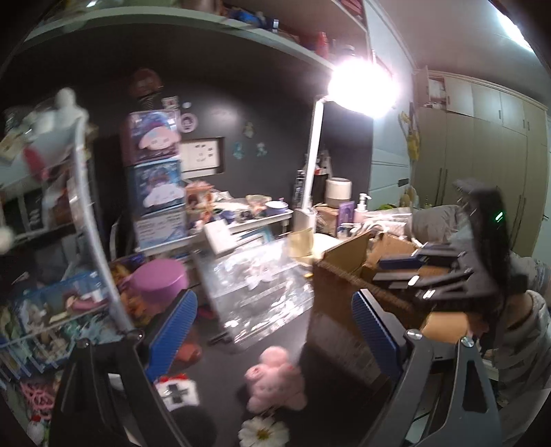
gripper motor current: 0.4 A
Q: In this picture, how far from the camera is the open cardboard box @ (347, 292)? Measure in cm. No need to be exact.
A: It's 22 cm away.
Q: The bright desk lamp @ (361, 87) — depth? Measure in cm. No need to be exact.
A: Looks like 37 cm.
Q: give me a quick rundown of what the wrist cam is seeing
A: A cluttered room with a dark work surface in front of the gripper, holding a pink figure and a white flower-shaped item. An open cardboard box sits on the right near a person holding a dark device, and shelves full of toys and boxes are on the left. A very bright light shines above, with pale cabinets in the back right.
Q: From this vantage point, how far off is the point @ (275, 378)? Measure in cm. No need to be exact.
A: Roughly 23 cm.
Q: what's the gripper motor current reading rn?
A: 0.4 A
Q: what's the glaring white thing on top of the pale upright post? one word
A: Lamp
